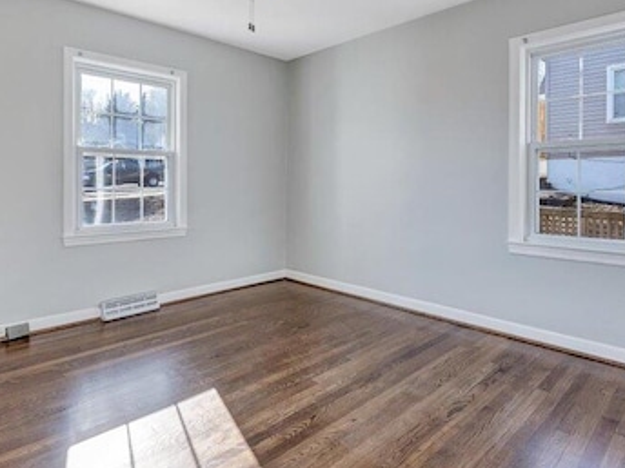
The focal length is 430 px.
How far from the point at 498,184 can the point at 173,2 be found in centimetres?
295

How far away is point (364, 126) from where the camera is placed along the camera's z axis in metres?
4.29

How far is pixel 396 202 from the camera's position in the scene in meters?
4.08

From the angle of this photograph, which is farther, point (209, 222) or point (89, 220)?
point (209, 222)

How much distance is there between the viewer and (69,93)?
323 centimetres

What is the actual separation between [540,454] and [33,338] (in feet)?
10.7

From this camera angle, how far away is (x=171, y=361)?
9.25ft

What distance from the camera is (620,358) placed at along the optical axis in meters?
2.95

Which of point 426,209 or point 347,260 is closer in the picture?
point 426,209

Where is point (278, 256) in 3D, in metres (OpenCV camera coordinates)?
(-0.44, 0.24, 5.15)

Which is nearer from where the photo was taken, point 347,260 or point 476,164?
point 476,164

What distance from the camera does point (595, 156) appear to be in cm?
304

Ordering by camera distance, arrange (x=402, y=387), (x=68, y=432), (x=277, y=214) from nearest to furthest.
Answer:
(x=68, y=432) < (x=402, y=387) < (x=277, y=214)

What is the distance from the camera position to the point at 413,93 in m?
3.85

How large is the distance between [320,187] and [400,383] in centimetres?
261

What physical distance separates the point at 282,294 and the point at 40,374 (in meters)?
2.36

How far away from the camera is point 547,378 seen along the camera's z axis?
2757 mm

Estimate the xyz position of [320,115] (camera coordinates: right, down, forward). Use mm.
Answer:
(63, -1349, 4691)

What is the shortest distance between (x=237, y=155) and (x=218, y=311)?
5.55 ft

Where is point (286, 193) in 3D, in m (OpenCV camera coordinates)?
(-0.35, -0.52, 5.15)

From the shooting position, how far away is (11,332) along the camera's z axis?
3.07 meters

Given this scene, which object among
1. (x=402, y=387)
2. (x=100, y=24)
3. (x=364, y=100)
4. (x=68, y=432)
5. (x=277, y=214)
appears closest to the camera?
(x=68, y=432)

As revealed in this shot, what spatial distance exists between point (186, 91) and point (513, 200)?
3.04 meters
